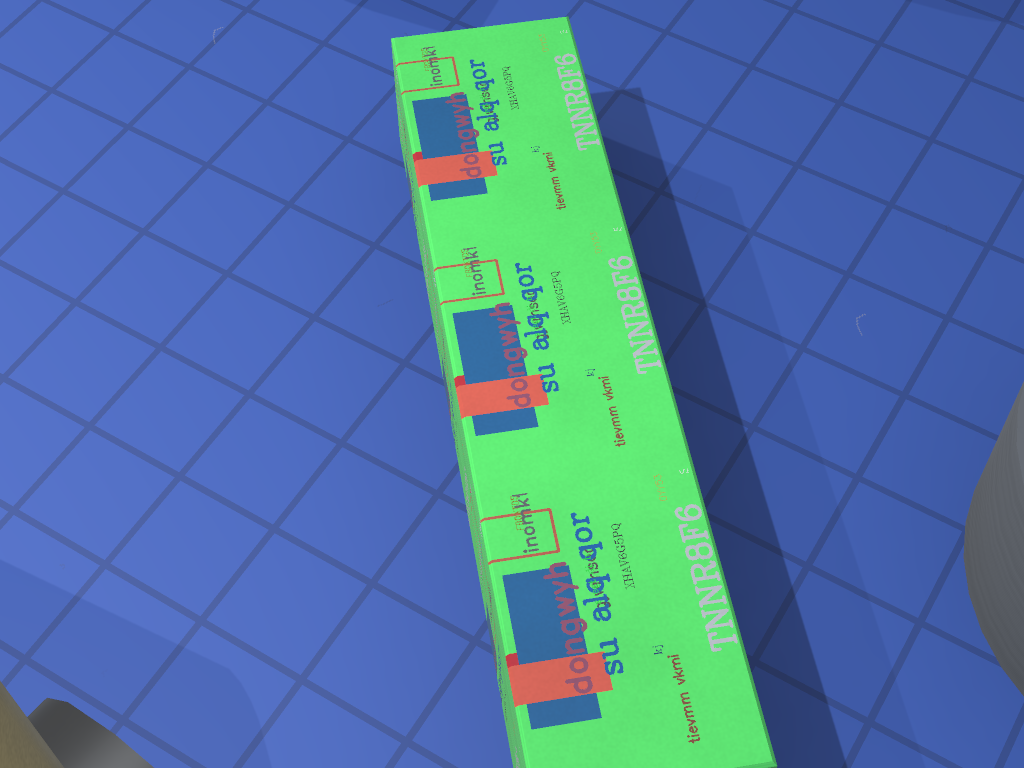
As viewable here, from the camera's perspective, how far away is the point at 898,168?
437mm

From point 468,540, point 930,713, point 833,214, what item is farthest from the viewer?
point 833,214

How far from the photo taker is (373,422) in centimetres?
39.0

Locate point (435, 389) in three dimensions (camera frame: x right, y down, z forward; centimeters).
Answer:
(-1.9, 0.1, 39.6)

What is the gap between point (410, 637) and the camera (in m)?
0.357

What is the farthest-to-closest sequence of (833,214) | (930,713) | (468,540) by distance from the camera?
1. (833,214)
2. (468,540)
3. (930,713)

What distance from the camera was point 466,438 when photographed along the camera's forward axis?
1.120 feet

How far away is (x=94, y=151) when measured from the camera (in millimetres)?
442

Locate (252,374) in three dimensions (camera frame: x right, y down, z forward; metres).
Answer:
(-0.065, -0.002, 0.398)

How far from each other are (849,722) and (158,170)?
233 mm

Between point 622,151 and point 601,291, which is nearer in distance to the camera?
point 601,291

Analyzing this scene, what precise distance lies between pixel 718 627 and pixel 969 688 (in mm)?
71

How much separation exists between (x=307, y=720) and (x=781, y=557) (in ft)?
0.372

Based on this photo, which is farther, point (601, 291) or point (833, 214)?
point (833, 214)

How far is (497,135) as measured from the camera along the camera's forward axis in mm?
391

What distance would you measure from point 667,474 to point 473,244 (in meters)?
0.075

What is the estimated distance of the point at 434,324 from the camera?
0.400 meters

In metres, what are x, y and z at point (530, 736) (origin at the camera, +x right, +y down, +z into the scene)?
(0.004, 0.067, 0.303)

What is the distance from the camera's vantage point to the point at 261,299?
1.351ft

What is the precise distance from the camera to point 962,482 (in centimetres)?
38.0

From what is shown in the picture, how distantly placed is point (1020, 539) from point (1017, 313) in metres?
0.097

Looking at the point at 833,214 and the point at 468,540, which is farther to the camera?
the point at 833,214
